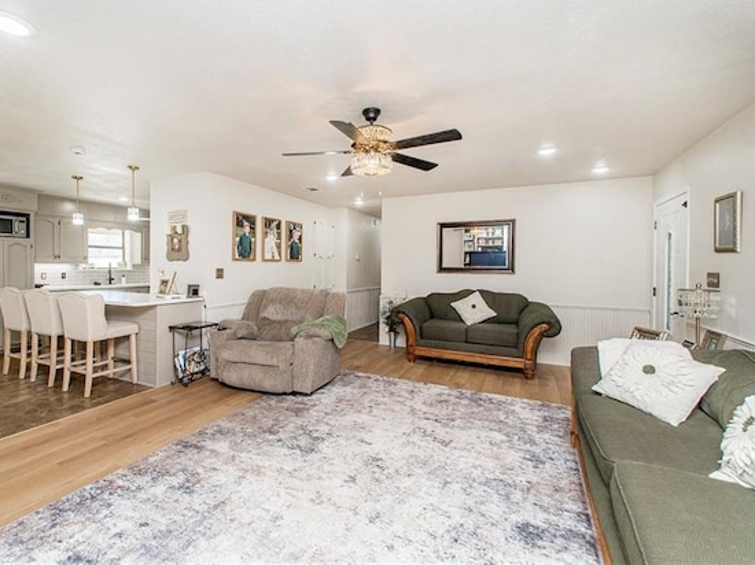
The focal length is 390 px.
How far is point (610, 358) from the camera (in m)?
2.629
